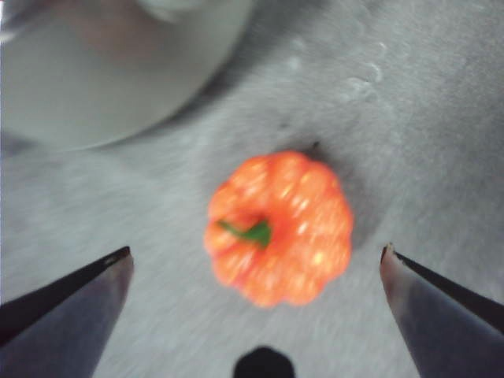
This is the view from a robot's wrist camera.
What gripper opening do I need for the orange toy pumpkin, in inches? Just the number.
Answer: 2.9
